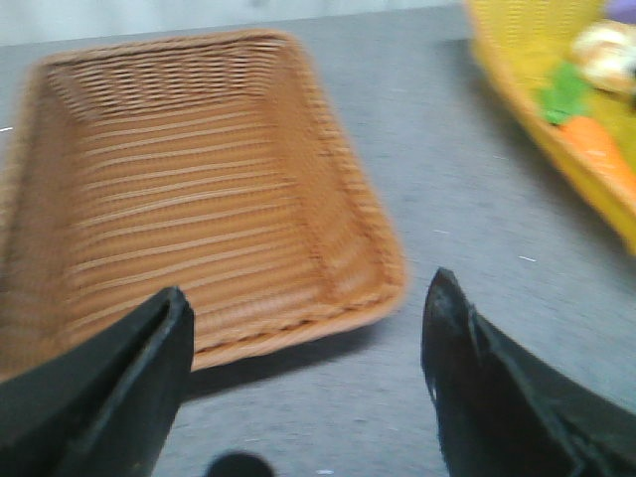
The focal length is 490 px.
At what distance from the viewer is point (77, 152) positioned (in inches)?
17.26

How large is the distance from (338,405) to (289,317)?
2.94 inches

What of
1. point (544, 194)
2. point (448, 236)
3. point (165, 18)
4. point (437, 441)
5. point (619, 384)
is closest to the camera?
point (437, 441)

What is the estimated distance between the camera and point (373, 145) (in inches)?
18.73

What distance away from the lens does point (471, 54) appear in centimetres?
60.9

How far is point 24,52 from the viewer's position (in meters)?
0.574

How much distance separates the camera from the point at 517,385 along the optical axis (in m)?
0.078

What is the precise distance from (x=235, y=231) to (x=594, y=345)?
0.265 meters

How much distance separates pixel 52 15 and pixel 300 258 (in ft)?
1.481

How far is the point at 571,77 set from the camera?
449mm

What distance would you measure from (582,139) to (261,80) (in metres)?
0.301

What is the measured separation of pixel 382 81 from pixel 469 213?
8.44 inches

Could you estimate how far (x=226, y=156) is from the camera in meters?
0.441

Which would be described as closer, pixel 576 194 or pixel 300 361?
pixel 300 361

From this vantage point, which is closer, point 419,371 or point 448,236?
point 419,371

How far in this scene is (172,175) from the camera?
0.423 metres

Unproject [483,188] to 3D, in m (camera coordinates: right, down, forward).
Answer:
(0.147, -0.025, 0.438)

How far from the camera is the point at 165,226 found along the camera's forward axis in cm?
37.9

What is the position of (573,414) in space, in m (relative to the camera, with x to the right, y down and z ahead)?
(0.036, 0.028, 0.069)

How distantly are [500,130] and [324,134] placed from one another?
21.9 centimetres

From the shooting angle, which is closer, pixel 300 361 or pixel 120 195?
pixel 300 361

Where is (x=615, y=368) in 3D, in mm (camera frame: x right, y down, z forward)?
(194, 99, 320)

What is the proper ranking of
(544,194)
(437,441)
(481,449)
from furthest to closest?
(544,194), (437,441), (481,449)
